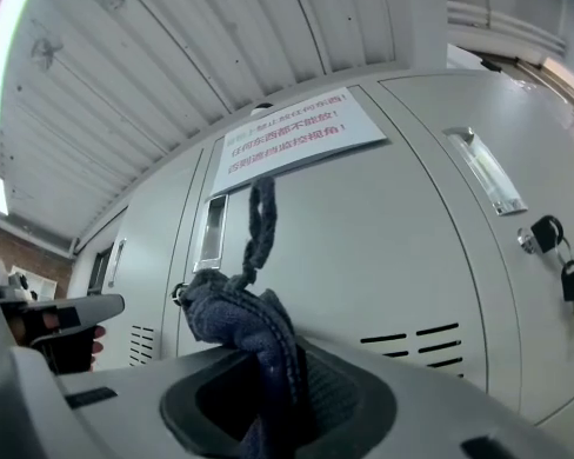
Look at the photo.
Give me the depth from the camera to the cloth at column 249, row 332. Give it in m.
0.078 m
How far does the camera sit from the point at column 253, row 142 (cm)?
24.5 cm
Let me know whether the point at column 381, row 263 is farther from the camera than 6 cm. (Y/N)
Y
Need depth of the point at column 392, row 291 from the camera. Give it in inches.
4.2 in
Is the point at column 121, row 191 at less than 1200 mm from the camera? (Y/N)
N
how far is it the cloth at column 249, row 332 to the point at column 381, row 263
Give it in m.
0.098 m
